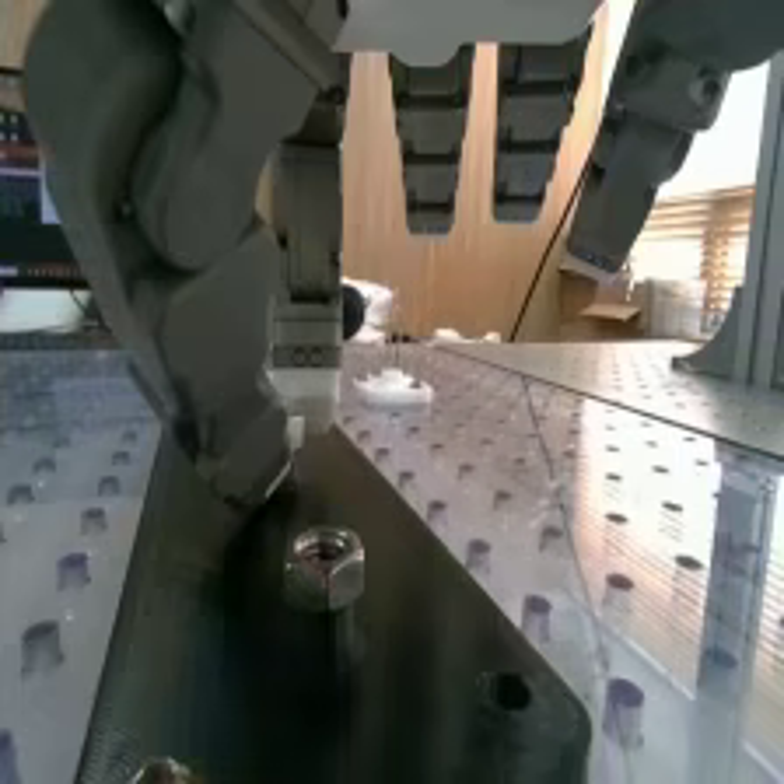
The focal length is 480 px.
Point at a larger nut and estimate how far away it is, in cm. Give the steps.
Pixel: (323, 568)
Edge pixels: (288, 570), (362, 570)
Span in the image = 362 - 288 = 74 px
Actual span ~ 1.2 cm
Distance = focal length * actual span / span in the image = 480 * 1.2 / 74 = 7.8 cm
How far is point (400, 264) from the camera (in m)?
2.786
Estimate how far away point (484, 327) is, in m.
3.135
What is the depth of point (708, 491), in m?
0.173
